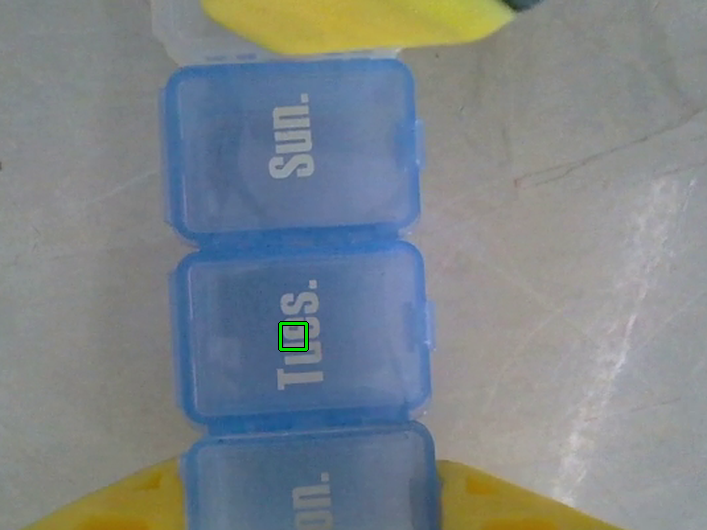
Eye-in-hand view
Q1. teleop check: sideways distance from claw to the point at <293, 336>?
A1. 0.4cm left.

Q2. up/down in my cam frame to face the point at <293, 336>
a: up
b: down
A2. a: up

